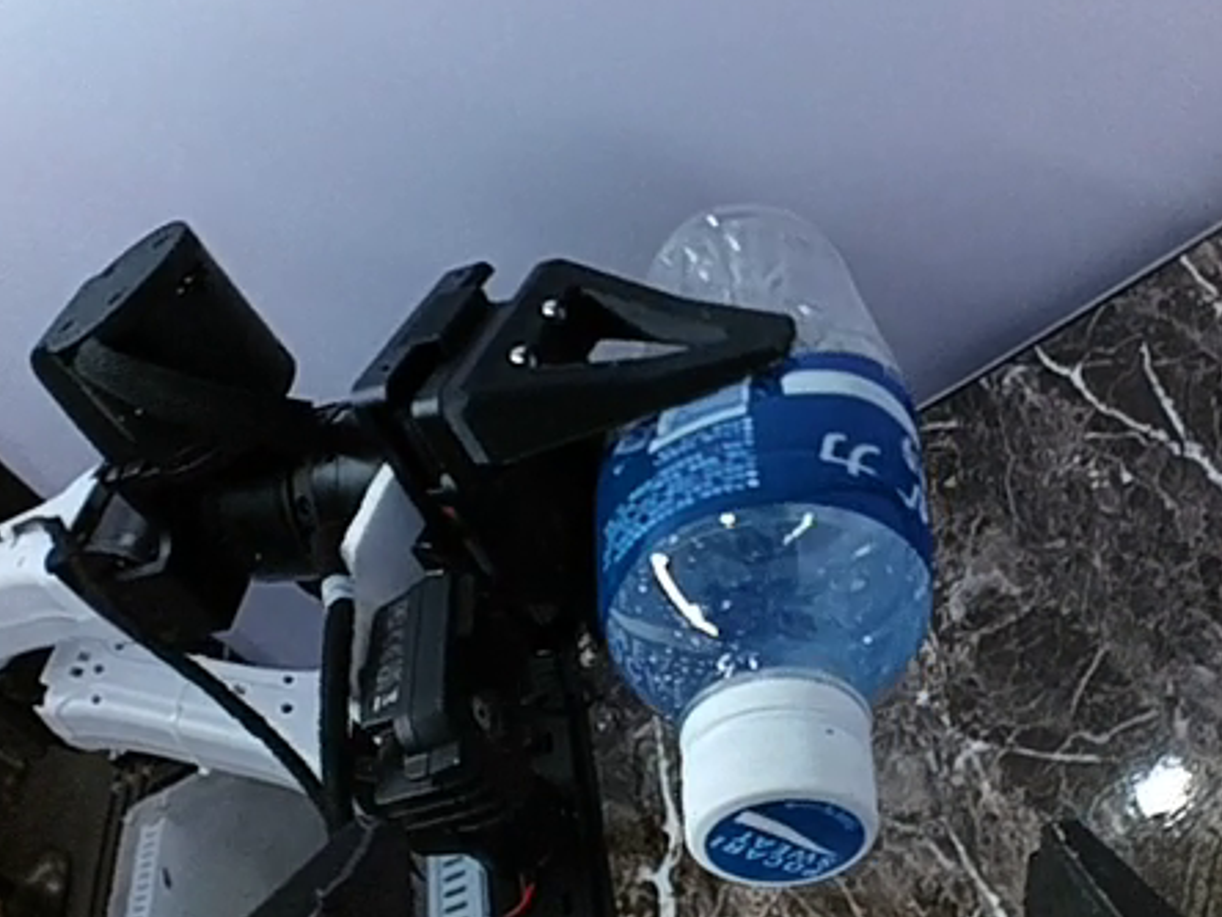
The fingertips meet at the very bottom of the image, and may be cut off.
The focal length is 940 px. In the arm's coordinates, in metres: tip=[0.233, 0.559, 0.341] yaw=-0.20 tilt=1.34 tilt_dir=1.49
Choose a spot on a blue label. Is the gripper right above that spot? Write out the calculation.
Blue label: at (780, 838)
Where the gripper would land: below the image
Offset right in the image ≈ -0.007 m
Offset up in the image ≈ 0.019 m
Image right, in the arm's axes = (cos(yaw), sin(yaw)) = (cos(-0.20), sin(-0.20)) = (0.980, -0.199)
Image up, in the arm's axes = (-sin(yaw), cos(yaw)) = (0.199, 0.980)
Move = offset right × image right + offset up × image up = -0.007 × (0.980, -0.199) + 0.019 × (0.199, 0.980) = (-0.003, 0.020) m
Target = tip + move = (0.233, 0.559) + (-0.003, 0.020) = (0.230, 0.579) m
Distance to move = √((-0.003)² + 0.020²) = 0.02022 m
Lined up (within 0.02 m)? 0.02022 ≥ 0.02, so no
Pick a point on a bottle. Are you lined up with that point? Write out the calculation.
Bottle: at (760, 508)
Where the gripper would land: below the image
Offset right in the image ≈ -0.003 m
Offset up in the image ≈ 0.074 m
Image right, in the arm's axes = (cos(yaw), sin(yaw)) = (cos(-0.20), sin(-0.20)) = (0.980, -0.199)
Image up, in the arm's axes = (-sin(yaw), cos(yaw)) = (0.199, 0.980)
Move = offset right × image right + offset up × image up = -0.003 × (0.980, -0.199) + 0.074 × (0.199, 0.980) = (0.012, 0.073) m
Target = tip + move = (0.233, 0.559) + (0.012, 0.073) = (0.245, 0.632) m
Distance to move = √(0.012² + 0.073²) = 0.074 m
Lined up (within 0.02 m)? 0.074 ≥ 0.02, so no
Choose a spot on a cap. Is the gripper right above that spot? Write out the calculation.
Cap: at (774, 747)
Where the gripper would land: below the image
Offset right in the image ≈ -0.004 m
Offset up in the image ≈ 0.029 m
Image right, in the arm's axes = (cos(yaw), sin(yaw)) = (cos(-0.20), sin(-0.20)) = (0.980, -0.199)
Image up, in the arm's axes = (-sin(yaw), cos(yaw)) = (0.199, 0.980)
Move = offset right × image right + offset up × image up = -0.004 × (0.980, -0.199) + 0.029 × (0.199, 0.980) = (0.002, 0.029) m
Target = tip + move = (0.233, 0.559) + (0.002, 0.029) = (0.235, 0.588) m
Distance to move = √(0.002² + 0.029²) = 0.029 m
Lined up (within 0.02 m)? 0.029 ≥ 0.02, so no
